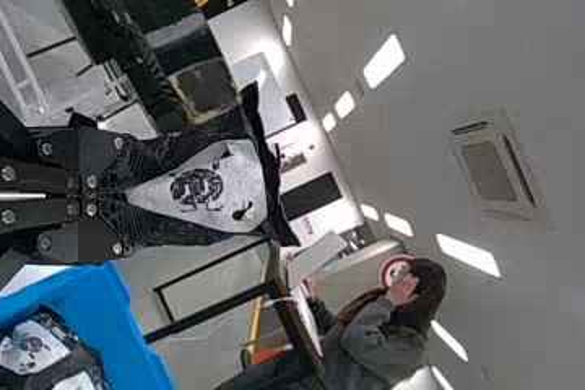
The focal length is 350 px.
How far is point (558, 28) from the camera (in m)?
1.90
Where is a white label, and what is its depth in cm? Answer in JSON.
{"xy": [33, 350], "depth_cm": 34.6}
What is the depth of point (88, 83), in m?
2.89
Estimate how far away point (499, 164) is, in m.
2.84
